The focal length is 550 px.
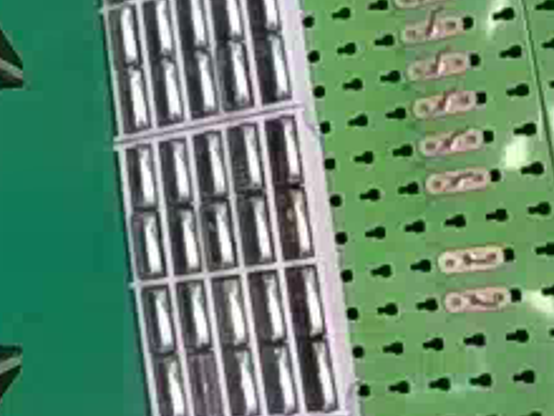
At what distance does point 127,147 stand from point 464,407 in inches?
20.43

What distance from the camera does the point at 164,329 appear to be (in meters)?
0.604

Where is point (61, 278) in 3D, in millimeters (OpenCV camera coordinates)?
(-200, 66, 495)

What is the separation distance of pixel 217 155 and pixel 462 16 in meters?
0.372

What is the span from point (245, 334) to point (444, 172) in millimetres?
325

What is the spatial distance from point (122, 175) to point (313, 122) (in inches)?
9.67

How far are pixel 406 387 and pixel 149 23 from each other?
554 millimetres

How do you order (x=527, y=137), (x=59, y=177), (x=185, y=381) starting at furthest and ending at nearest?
(x=527, y=137) > (x=185, y=381) > (x=59, y=177)

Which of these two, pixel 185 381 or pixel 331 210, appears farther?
pixel 331 210

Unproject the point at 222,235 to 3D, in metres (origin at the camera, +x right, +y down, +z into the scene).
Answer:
(-0.060, 0.030, 0.593)

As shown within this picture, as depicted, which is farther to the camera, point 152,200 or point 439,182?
point 439,182

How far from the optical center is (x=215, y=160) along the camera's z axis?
23.66 inches

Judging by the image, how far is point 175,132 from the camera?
616mm

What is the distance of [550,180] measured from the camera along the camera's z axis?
67.2 cm

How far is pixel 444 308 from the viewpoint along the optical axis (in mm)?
690

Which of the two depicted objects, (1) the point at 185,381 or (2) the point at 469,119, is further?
(2) the point at 469,119

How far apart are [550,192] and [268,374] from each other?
404mm

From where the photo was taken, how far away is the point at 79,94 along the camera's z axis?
57.4cm

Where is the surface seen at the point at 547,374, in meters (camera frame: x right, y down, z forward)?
(0.326, 0.201, 0.661)

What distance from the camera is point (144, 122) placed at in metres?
0.626

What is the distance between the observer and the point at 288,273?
578mm

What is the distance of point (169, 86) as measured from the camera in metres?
0.622

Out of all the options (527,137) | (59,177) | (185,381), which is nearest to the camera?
(59,177)
